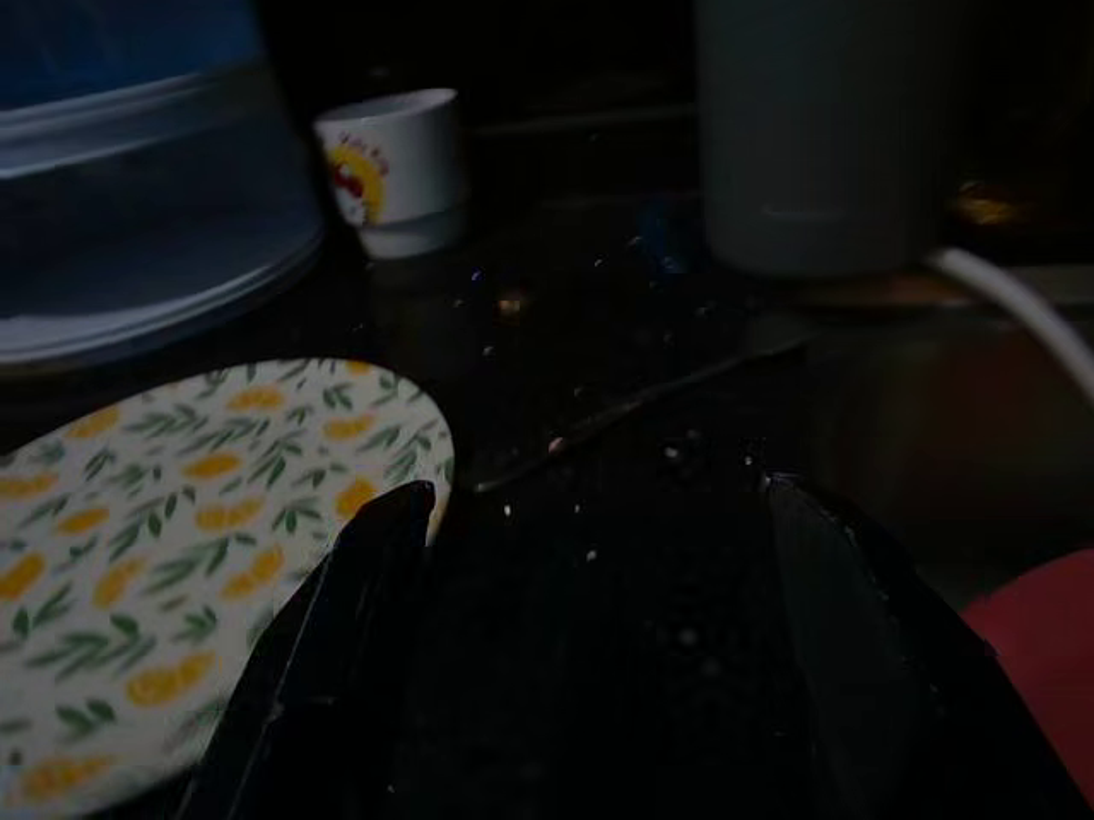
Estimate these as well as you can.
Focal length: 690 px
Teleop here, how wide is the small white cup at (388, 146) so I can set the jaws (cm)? 7.7 cm
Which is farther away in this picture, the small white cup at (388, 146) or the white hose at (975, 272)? The small white cup
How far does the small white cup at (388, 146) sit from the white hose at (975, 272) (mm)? 303 mm
